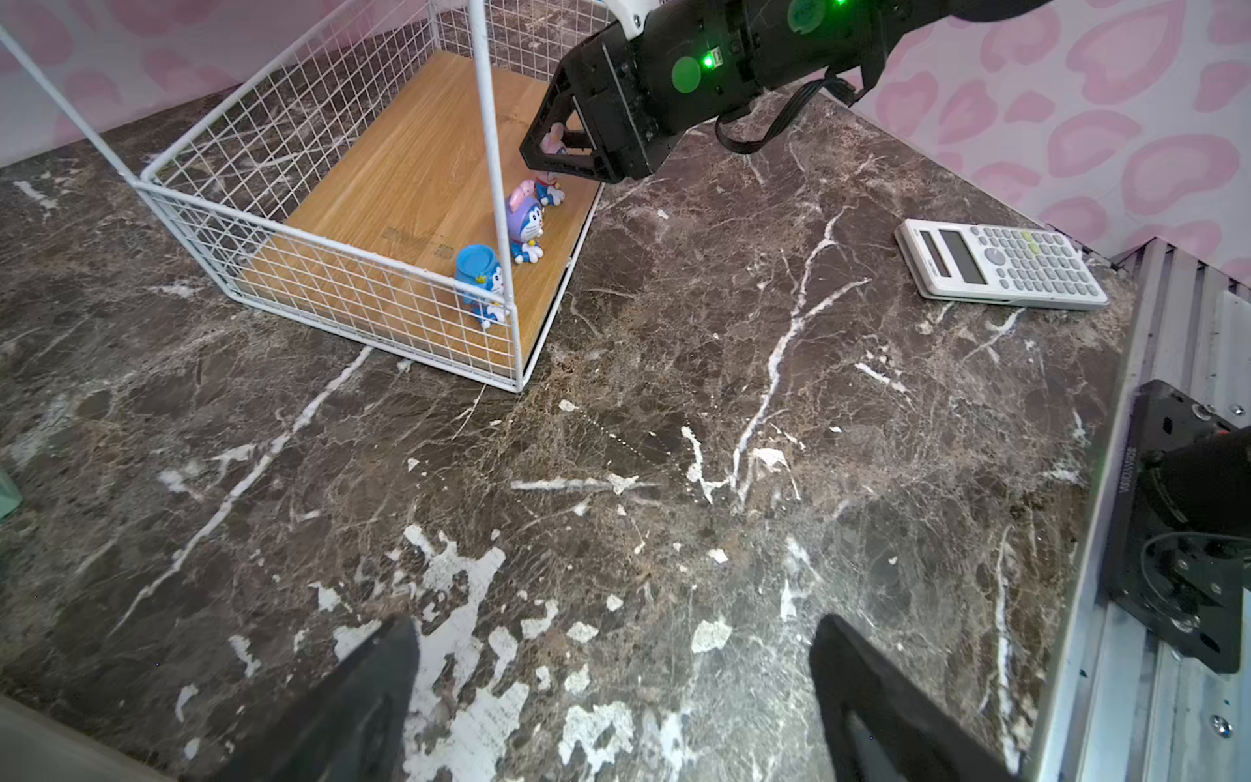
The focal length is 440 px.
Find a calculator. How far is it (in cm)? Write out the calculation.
Location: (988, 264)
Edge pixels: (904, 257), (1089, 273)
Apparent size = √((1089 - 904)² + (273 - 257)²) = 186 px
Actual size ≈ 17.0 cm
Distance from the camera = focal length · actual size / apparent size = 440 · 17.0 / 186 = 40.2 cm
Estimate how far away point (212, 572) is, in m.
0.214
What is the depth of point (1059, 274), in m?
0.383
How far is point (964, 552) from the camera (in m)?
0.271
